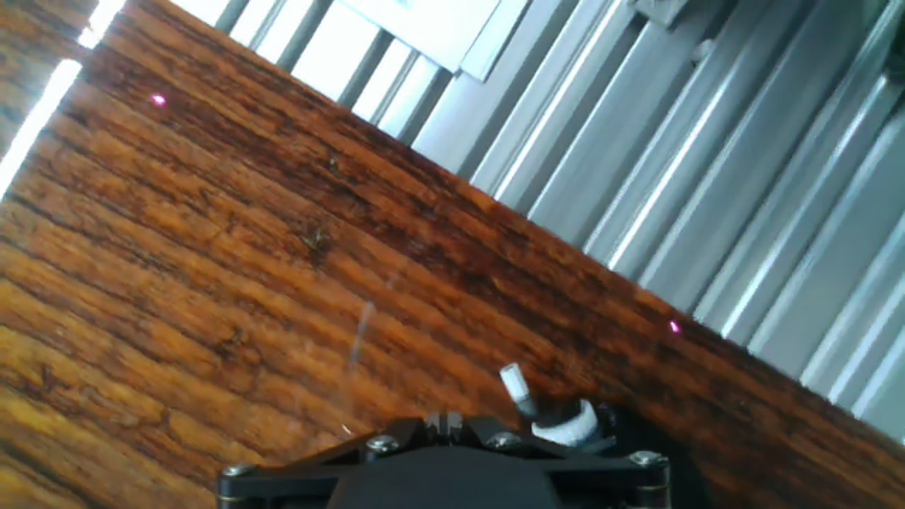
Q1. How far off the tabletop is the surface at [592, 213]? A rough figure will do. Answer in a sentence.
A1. The surface at [592, 213] is 0 cm above the tabletop.

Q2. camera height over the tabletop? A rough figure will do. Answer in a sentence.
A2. The lens's height over the tabletop is 36 cm.

